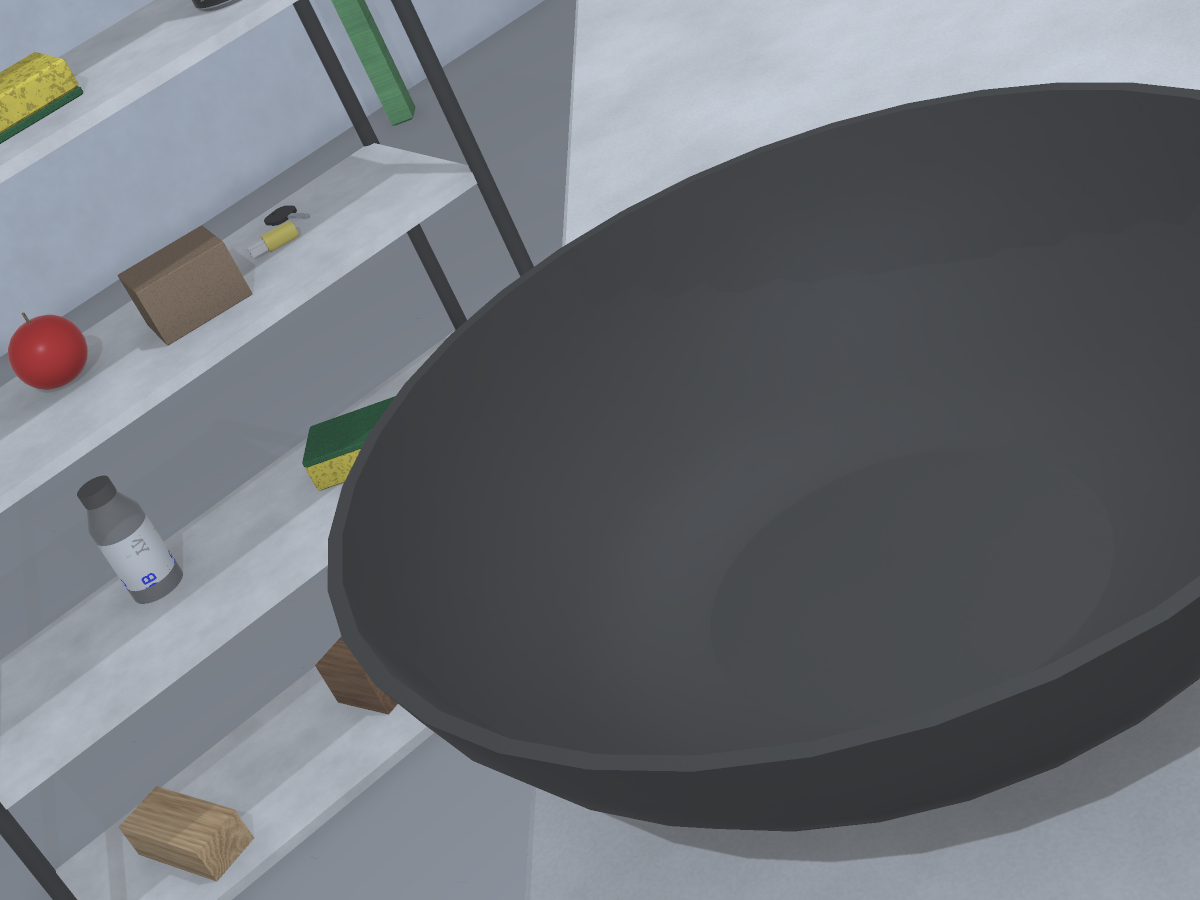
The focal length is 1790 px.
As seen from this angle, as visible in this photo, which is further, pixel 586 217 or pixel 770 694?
pixel 586 217

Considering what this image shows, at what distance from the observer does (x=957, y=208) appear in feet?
1.280

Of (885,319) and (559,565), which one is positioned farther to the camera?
(885,319)

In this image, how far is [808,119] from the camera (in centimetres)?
54.0

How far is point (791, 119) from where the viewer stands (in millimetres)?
544

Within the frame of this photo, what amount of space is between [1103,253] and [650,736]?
0.456 feet

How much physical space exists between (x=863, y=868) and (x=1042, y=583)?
6.7cm

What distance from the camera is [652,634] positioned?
0.358m

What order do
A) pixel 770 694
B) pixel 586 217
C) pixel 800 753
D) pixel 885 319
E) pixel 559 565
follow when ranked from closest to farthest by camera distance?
1. pixel 800 753
2. pixel 770 694
3. pixel 559 565
4. pixel 885 319
5. pixel 586 217

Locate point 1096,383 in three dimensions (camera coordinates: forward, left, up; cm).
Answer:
(36.3, -10.1, 1.3)

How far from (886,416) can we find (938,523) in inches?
1.57

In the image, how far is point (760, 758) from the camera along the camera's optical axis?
0.244 m

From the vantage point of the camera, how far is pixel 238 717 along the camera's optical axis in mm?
1761

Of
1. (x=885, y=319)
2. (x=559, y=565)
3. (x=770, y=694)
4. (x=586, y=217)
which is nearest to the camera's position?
(x=770, y=694)

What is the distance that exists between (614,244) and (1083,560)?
12.9cm

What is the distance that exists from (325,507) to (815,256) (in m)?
1.212

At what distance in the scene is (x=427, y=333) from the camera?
7.520 ft

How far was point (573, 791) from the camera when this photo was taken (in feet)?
0.880

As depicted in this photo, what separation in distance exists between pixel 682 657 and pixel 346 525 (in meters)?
0.070

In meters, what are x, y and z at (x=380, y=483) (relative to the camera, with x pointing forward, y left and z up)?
(0.354, 0.043, -0.007)

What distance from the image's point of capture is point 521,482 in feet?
1.246

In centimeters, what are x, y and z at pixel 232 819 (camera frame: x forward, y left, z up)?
(156.3, 32.0, -32.2)
